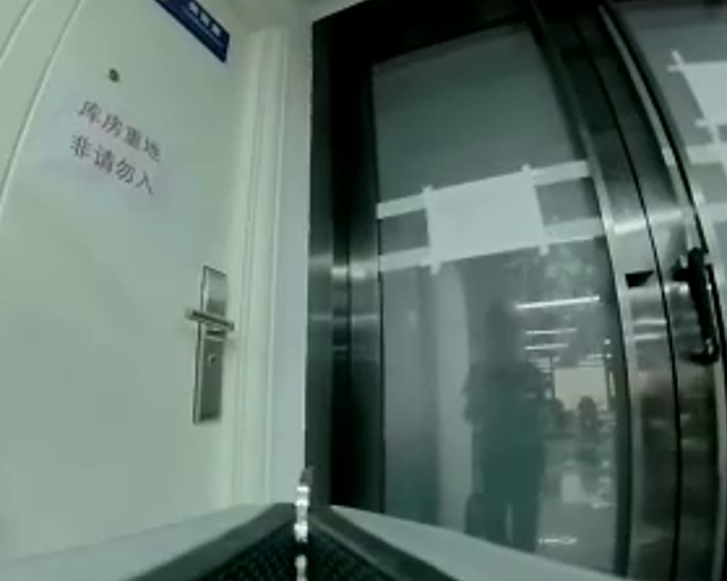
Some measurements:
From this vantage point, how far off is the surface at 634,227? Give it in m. 0.914
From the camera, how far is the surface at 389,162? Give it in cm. 126.2
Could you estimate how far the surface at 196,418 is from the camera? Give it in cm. 71.1
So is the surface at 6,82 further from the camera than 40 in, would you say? No.
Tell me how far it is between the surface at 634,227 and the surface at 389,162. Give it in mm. 739
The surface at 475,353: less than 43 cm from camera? No.
